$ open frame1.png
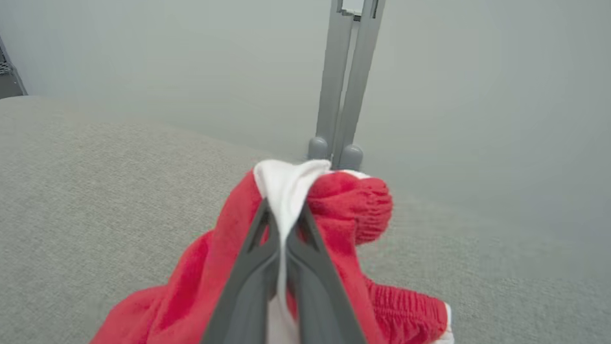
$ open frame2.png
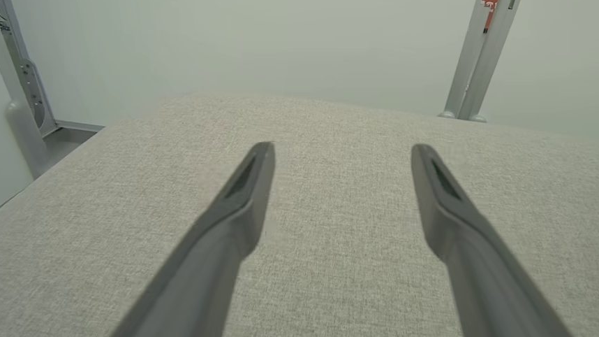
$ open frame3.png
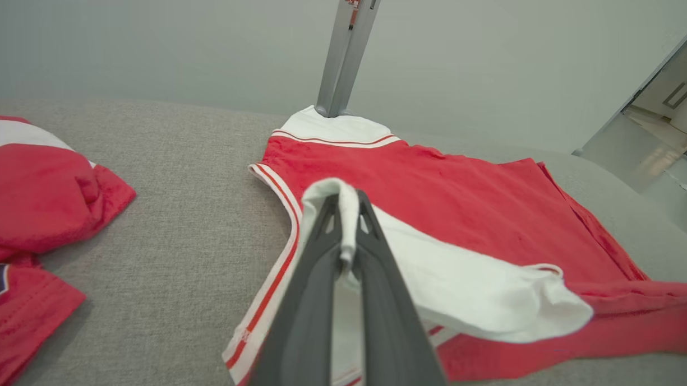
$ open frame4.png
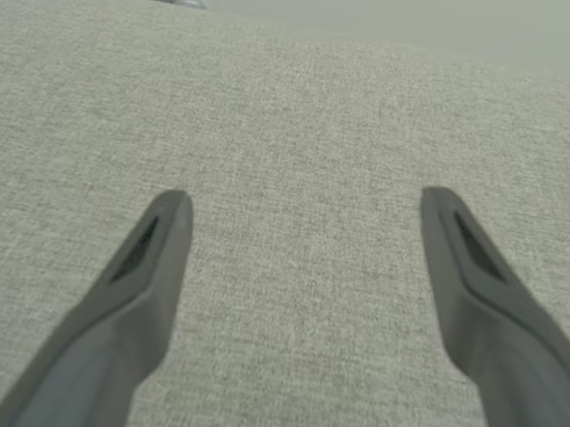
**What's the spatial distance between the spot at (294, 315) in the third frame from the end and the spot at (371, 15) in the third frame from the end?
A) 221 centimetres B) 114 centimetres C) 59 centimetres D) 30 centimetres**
C

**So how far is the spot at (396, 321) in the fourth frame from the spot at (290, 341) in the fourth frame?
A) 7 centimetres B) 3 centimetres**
B

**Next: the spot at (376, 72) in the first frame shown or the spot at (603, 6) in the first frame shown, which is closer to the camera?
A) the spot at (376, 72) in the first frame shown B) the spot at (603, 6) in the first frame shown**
B

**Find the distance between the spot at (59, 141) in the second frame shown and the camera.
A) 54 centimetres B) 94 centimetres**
B

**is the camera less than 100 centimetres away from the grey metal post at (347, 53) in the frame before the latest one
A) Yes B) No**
A

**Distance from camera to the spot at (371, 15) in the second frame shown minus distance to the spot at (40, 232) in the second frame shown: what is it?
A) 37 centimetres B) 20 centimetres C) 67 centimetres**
A

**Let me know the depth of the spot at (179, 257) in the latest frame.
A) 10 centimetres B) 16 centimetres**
A

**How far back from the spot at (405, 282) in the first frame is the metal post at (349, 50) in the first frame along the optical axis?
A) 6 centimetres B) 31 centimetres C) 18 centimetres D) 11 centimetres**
B

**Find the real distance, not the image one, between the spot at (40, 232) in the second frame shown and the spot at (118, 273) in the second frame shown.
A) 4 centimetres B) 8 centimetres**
B

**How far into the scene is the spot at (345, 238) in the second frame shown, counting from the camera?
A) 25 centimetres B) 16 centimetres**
A

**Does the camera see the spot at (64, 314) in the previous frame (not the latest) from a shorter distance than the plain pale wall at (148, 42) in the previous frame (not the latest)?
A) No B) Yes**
B

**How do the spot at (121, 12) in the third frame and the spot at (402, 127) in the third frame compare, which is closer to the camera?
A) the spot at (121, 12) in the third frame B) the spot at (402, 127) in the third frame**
A

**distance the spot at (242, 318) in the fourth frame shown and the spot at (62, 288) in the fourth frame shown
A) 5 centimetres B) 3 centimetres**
A

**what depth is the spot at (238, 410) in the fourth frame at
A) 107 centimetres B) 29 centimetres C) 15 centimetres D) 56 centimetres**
C

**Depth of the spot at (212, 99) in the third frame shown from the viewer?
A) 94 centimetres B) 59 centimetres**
B

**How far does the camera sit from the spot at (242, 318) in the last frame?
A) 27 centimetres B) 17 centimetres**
B

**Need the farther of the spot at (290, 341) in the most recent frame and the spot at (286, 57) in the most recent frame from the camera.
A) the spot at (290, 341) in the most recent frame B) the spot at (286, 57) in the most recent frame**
B

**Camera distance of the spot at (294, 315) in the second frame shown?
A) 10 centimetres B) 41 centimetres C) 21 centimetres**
C

